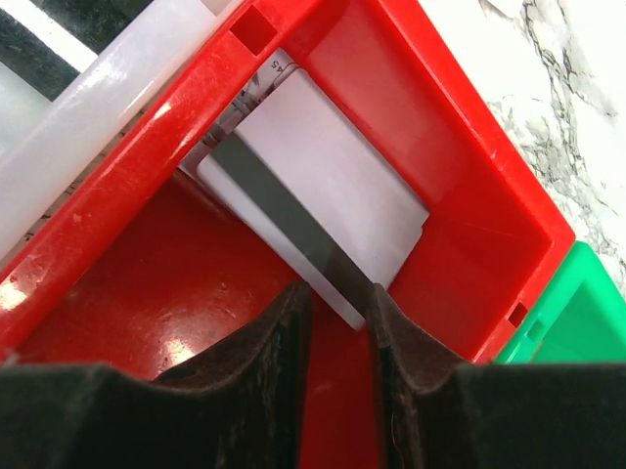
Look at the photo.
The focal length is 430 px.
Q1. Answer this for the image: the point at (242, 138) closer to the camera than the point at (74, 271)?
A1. No

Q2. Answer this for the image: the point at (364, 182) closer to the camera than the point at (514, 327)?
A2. No

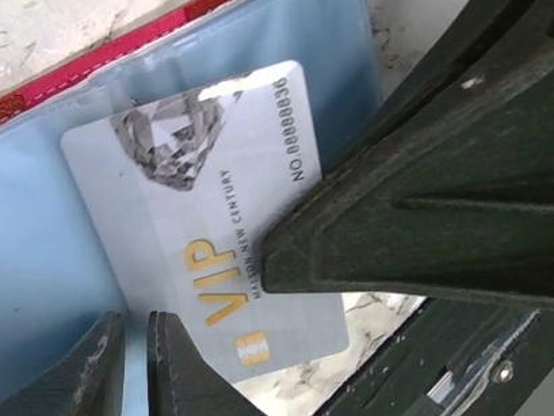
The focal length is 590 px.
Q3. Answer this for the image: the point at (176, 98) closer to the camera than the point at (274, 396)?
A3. Yes

